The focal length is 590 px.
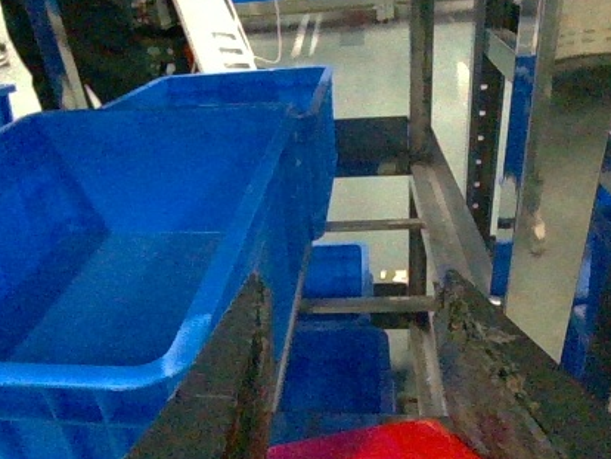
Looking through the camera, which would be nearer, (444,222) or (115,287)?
(115,287)

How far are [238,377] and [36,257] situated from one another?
694mm

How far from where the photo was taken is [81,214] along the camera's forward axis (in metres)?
0.747

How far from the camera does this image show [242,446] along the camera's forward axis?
0.239ft

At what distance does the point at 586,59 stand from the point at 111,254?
0.587 m

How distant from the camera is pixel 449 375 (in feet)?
0.321

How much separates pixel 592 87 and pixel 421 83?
80.6 cm

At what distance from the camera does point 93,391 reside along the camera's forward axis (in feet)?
0.910

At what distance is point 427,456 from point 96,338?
1.792 feet

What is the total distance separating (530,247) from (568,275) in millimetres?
30

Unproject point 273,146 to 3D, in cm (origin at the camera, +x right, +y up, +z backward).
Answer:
(-3.0, 7.7, -54.5)

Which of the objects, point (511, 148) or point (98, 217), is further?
point (98, 217)

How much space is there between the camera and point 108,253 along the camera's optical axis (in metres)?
0.714

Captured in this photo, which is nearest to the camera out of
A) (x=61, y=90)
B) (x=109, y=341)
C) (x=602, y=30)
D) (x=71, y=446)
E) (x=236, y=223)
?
(x=602, y=30)

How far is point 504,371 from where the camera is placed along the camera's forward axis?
2.97 inches

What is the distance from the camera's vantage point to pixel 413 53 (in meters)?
1.020

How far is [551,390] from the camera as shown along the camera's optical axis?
0.072 metres

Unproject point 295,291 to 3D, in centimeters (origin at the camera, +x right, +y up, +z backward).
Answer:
(-1.1, -6.5, -63.1)

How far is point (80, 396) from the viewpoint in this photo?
0.287 metres

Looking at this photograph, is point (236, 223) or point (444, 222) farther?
point (444, 222)

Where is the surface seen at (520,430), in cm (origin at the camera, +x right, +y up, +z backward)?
(2.5, -2.4, -7.1)

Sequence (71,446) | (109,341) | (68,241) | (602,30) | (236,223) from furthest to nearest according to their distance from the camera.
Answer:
(68,241) → (109,341) → (236,223) → (71,446) → (602,30)

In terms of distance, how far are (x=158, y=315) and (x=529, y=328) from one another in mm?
377
